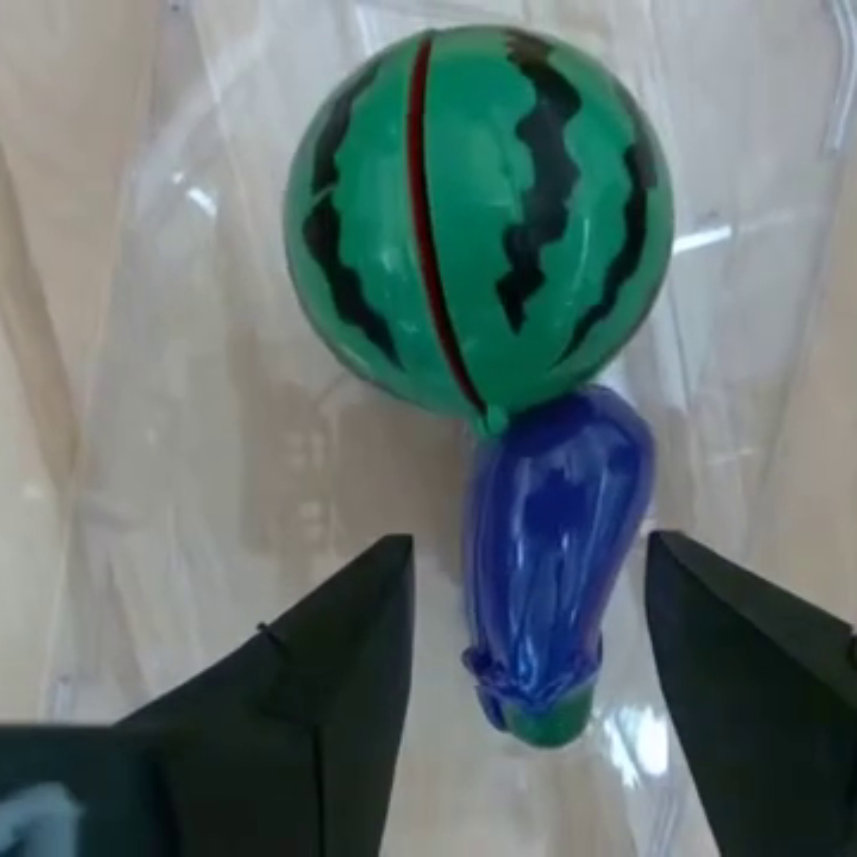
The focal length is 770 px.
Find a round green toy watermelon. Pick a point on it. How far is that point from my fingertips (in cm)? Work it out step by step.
Where the fingertips would meet: pixel (528, 563), depth ≈ 10.9 cm
Round green toy watermelon: pixel (479, 189), depth ≈ 10.0 cm
Ahead = object depth - fingertip depth = 10.0 - 10.9 = -0.9 cm
Right of the fingertips ≈ -0.7 cm
Down from the fingertips ≈ -5.0 cm
Total distance = sqrt(ahead^2 + right^2 + down^2) = sqrt((-0.9)^2 + (-0.7)^2 + (-5.0)^2) = 5.1 cm
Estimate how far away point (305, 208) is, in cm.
10.9
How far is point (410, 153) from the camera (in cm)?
10.0
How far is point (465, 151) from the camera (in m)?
0.099
